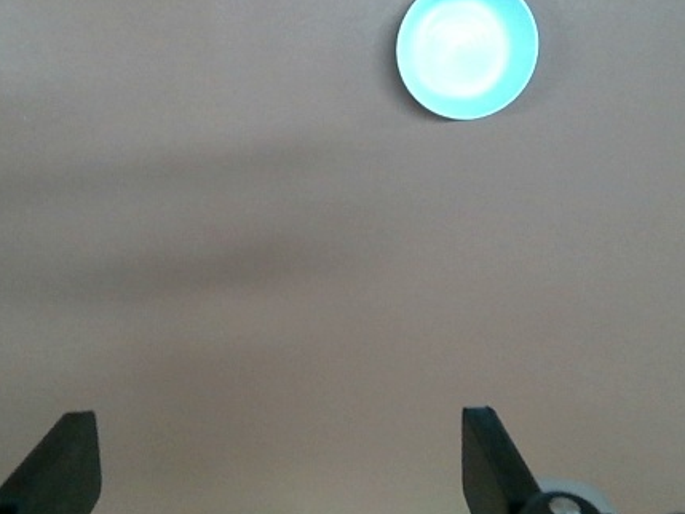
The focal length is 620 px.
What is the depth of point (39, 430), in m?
0.68
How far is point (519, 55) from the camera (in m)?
0.55
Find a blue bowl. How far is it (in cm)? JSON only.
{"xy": [468, 32], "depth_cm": 55.4}
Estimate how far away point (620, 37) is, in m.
0.56
